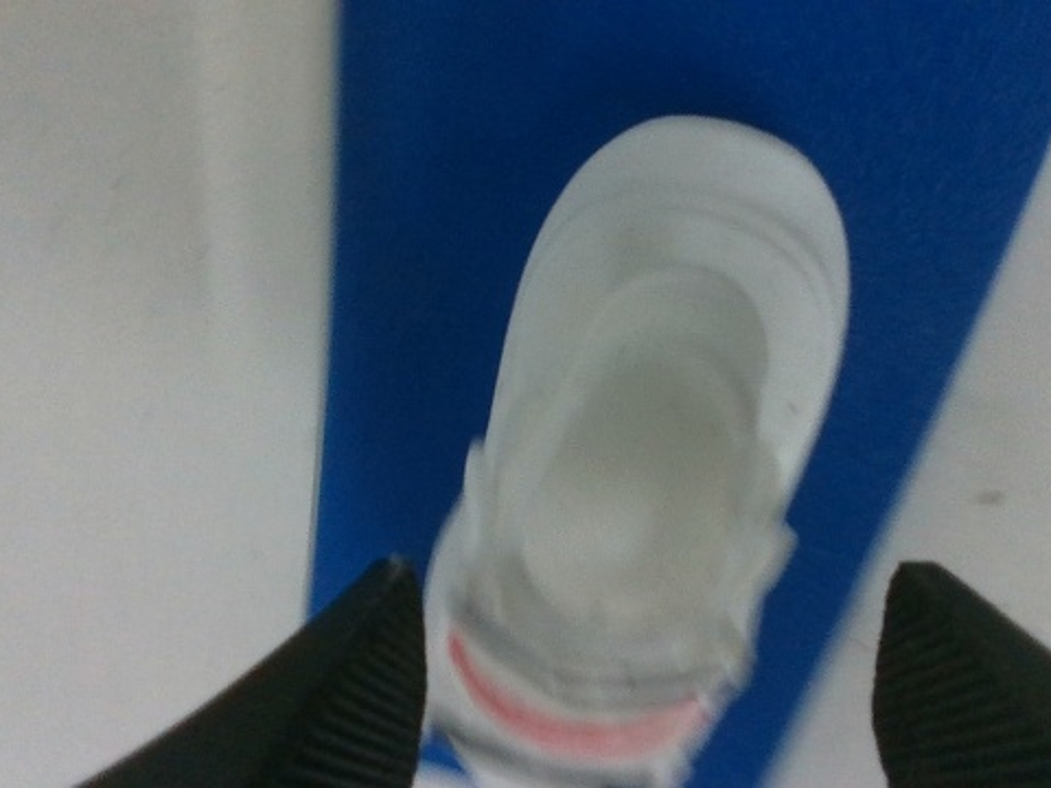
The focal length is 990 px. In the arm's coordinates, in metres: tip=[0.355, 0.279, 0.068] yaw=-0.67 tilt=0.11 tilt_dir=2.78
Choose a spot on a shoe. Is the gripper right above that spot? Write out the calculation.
Shoe: at (640, 526)
Where the gripper would land: (652, 478)
Offset right in the picture ≈ -0.003 m
Offset up in the picture ≈ -0.010 m
Picture right, in the arm's axes = (cos(yaw), sin(yaw)) = (cos(-0.67), sin(-0.67)) = (0.784, -0.621)
Picture up, in the arm's axes = (-sin(yaw), cos(yaw)) = (0.621, 0.784)
Move = offset right · picture right + offset up · picture up = -0.003 · (0.784, -0.621) + (-0.010) · (0.621, 0.784) = (-0.009, -0.006) m
Goal = tip + move = (0.355, 0.279) + (-0.009, -0.006) = (0.346, 0.273) m
Distance to move = √((-0.009)² + (-0.006)²) = 0.011 m
Lined up (within 0.02 m)? 0.011 < 0.02, so yes
